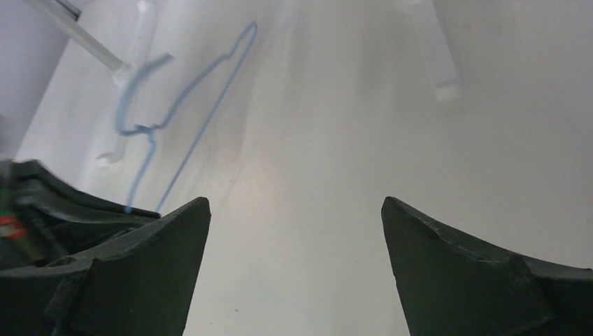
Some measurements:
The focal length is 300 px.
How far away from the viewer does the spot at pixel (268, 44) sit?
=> 48.4 cm
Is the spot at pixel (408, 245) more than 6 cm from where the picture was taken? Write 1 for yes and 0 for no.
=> 1
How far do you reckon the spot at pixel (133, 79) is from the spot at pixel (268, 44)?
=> 26.6 cm
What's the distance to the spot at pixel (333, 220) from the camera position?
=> 35.2 cm
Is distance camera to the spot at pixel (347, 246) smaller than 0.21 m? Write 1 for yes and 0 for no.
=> 0
